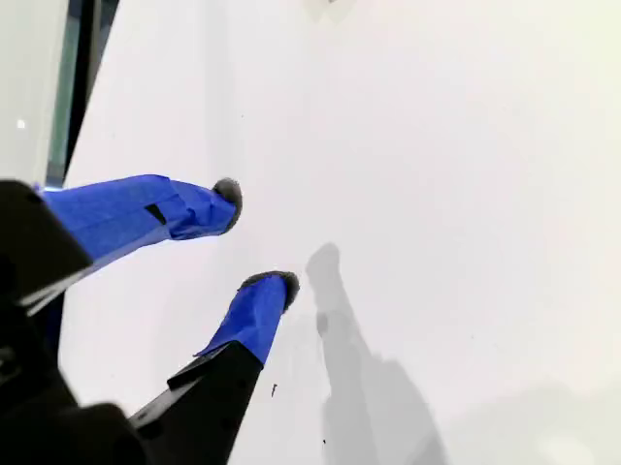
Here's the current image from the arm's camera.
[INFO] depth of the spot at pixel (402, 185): 14.6 cm
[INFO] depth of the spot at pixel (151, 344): 32.0 cm
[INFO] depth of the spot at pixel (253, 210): 22.6 cm
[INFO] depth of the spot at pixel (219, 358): 9.4 cm
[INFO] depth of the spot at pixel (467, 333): 11.9 cm
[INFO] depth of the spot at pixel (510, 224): 11.4 cm
